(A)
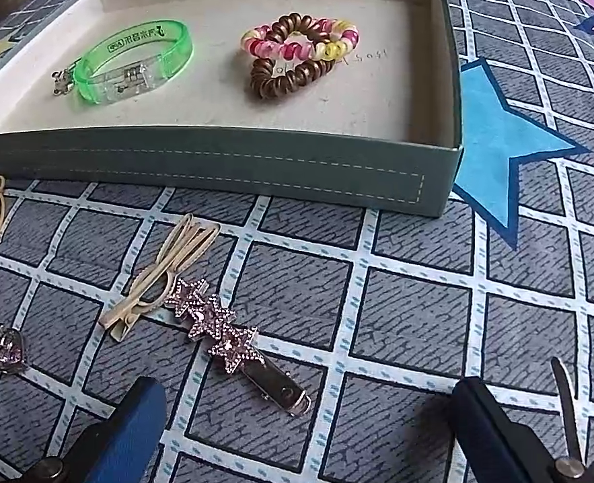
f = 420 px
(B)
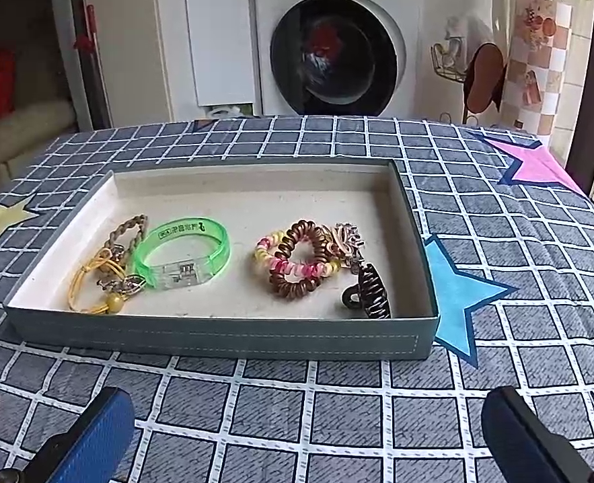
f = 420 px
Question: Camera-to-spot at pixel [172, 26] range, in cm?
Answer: 125.3 cm

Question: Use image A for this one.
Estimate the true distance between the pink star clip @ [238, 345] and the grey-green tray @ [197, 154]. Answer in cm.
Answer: 7.2 cm

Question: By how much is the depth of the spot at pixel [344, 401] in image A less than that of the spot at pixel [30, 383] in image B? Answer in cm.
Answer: 10.7 cm

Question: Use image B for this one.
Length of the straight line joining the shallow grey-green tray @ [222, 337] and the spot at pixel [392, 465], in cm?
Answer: 11.7 cm

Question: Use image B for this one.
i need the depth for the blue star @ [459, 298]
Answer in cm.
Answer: 27.5 cm

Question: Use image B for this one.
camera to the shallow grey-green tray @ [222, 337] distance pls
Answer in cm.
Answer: 23.0 cm

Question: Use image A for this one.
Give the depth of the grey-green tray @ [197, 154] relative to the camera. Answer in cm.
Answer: 15.0 cm

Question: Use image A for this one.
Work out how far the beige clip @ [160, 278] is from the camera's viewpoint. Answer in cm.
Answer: 14.6 cm

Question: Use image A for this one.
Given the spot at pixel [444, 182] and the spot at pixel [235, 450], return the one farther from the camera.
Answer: The spot at pixel [444, 182]

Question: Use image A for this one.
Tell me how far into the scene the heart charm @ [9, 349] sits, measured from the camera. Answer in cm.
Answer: 13.1 cm

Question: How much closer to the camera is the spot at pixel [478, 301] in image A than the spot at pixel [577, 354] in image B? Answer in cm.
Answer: 9.0 cm

